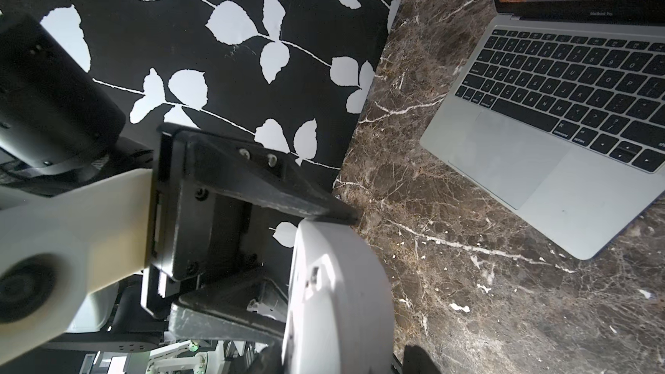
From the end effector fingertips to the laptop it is 14.3in.
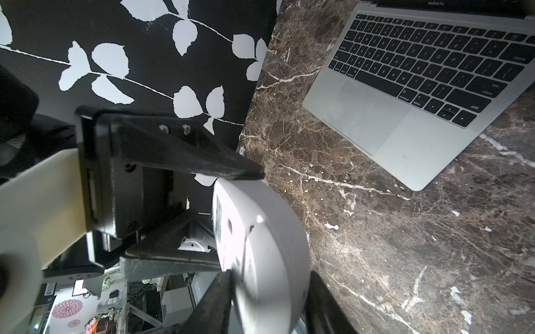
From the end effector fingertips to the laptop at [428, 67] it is 14.1in.
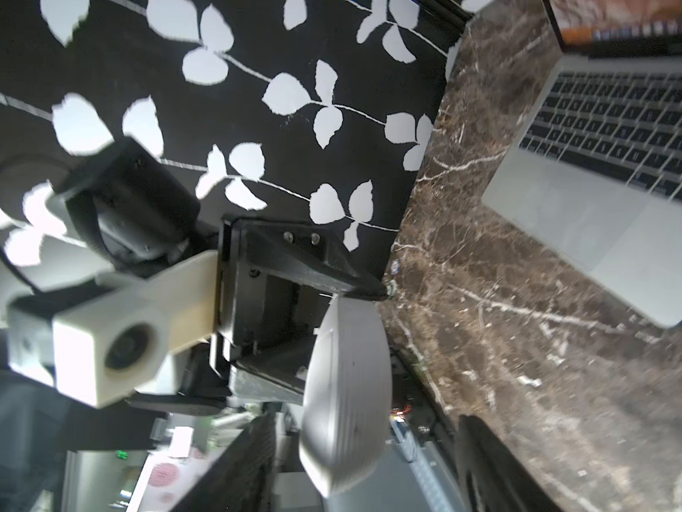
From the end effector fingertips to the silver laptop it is 14.9in.
